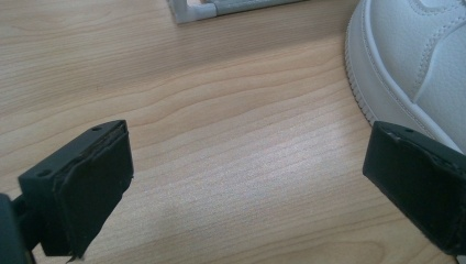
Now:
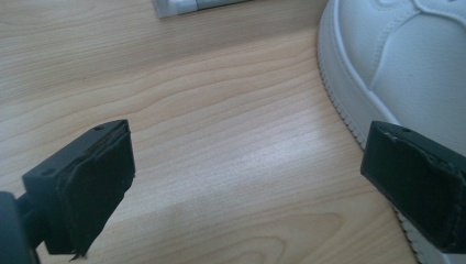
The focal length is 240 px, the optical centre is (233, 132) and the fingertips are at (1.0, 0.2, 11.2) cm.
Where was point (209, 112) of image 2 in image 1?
[231, 124]
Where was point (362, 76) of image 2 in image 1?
[403, 87]
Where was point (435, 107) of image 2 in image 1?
out of view
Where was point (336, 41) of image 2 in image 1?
[370, 48]
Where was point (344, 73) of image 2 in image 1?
[380, 83]
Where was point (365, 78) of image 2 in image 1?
[407, 90]
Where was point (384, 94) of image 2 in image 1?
[432, 107]
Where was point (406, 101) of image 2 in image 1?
[461, 116]
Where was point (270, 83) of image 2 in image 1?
[296, 93]
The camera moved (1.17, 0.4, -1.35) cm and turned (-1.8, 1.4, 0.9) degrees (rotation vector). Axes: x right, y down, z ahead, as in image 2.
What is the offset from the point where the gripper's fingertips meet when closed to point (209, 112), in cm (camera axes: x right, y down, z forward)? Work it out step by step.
Same point in image 1: (231, 124)
Lens distortion: small
With the camera's turn undone = (231, 124) rotated by (1.8, -1.4, -0.9) degrees = (225, 117)
Disparity in x = 225 - 209 = 16 px
Pixels from centre = 225 - 233 = -8 px
Depth = (focal length * move right - pixels from centre * move ahead) / disparity = (240 * 1.17 - (-8) * (-1.35)) / 16 = (280.8 - 10.8) / 16 = 270 / 16 = 16.9 cm
Right of the camera = (x - centre x) * depth / focal length = (209 - 233) * 16.9 / 240 = -1.7 cm
Down from the camera = (y - centre y) * depth / focal length = (112 - 132) * 16.9 / 240 = -1.4 cm
Offset = (right, down, depth) - fingertips = (-1.7, -1.4, 16.9) - (1.0, 0.2, 11.2) = (-2.7, -1.6, 5.7) cm
Would the fingertips close on that exact spot? no
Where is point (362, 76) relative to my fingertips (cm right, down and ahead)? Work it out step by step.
Same point in image 1: (403, 87)
Lens distortion: small
With the camera's turn undone = (403, 87) rotated by (1.8, -1.4, -0.9) degrees = (395, 77)
Disparity in x = 395 - 362 = 33 px
Pixels from centre = 395 - 233 = 162 px
Depth = (focal length * move right - pixels from centre * move ahead) / disparity = (240 * 1.17 - 162 * (-1.35)) / 33 = (280.8 - (-218.7)) / 33 = 499.5 / 33 = 15.1 cm
Right of the camera = (x - centre x) * depth / focal length = (362 - 233) * 15.1 / 240 = 8.1 cm
Down from the camera = (y - centre y) * depth / focal length = (76 - 132) * 15.1 / 240 = -3.5 cm
Offset = (right, down, depth) - fingertips = (8.1, -3.5, 15.1) - (1.0, 0.2, 11.2) = (7.1, -3.7, 3.9) cm
Would the fingertips close on that exact spot? no
